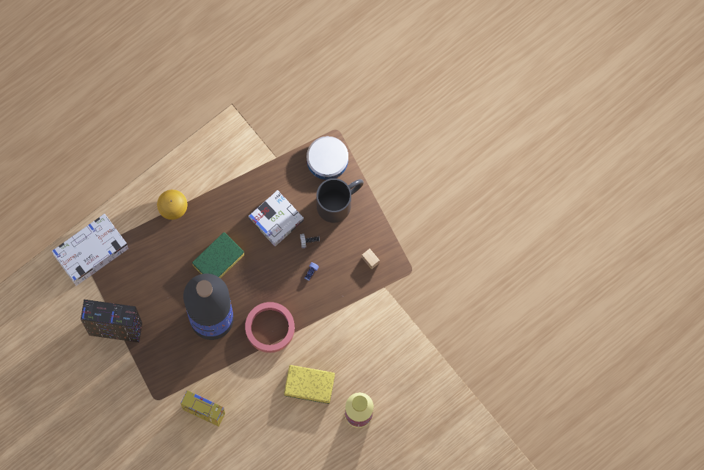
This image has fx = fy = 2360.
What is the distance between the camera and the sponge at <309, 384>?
15.4 feet
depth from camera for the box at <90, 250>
15.5 feet
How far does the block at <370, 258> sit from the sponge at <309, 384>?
0.9 feet
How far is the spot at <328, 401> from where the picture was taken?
15.4 feet
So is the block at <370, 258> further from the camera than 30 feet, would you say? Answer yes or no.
No
